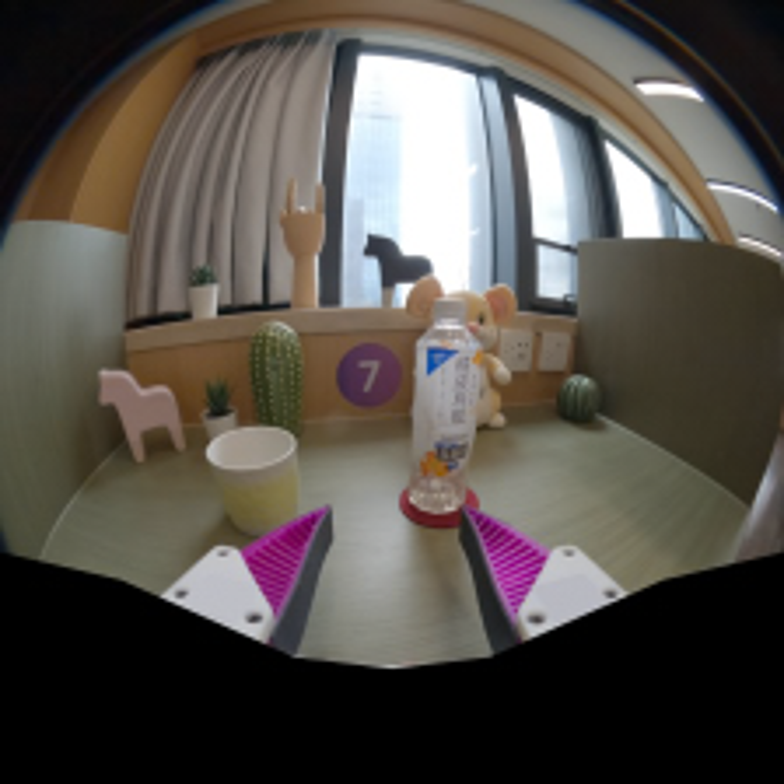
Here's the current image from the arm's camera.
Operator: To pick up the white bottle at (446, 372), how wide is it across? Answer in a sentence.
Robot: Edge to edge, the white bottle at (446, 372) spans 5.3 cm.
